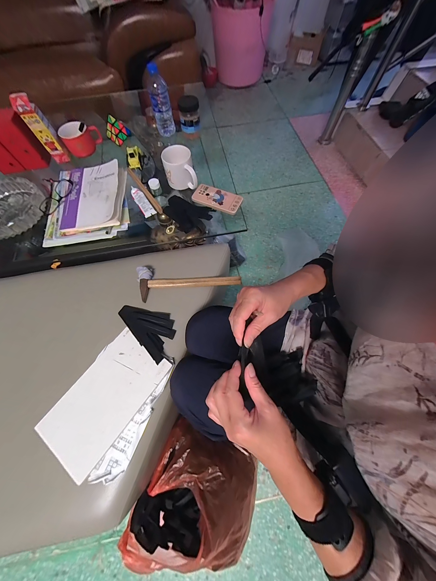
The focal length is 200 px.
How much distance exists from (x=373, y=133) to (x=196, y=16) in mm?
1879

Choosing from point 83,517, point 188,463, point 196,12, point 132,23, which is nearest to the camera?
point 83,517

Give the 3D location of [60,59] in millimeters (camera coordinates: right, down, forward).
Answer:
(-860, -1262, 1089)

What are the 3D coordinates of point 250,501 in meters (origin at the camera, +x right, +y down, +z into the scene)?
(0.089, 0.574, 0.541)

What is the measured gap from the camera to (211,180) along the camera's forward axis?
1.318 m

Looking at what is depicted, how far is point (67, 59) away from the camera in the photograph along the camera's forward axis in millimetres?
1095

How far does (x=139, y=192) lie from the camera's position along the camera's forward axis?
64.9 cm

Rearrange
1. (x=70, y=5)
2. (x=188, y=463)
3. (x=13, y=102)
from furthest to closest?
(x=70, y=5)
(x=13, y=102)
(x=188, y=463)

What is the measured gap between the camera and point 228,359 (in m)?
0.449

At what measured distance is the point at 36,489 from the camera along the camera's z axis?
0.438 meters

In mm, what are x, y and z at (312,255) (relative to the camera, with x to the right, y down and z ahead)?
(410, -154, 866)

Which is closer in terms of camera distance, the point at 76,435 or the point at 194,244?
the point at 76,435

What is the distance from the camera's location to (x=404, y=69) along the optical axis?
1187 millimetres

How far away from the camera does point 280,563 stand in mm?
600

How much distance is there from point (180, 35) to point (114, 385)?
1.682 m

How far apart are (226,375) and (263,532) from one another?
747 millimetres

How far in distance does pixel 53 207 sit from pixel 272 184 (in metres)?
1.174

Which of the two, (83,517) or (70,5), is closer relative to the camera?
(83,517)

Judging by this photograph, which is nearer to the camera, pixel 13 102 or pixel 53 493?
pixel 53 493

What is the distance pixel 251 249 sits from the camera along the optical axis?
42.11 inches

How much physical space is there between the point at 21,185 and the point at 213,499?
3.501 ft

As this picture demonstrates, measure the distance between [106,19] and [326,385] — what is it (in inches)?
74.98

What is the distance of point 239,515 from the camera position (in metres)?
0.499
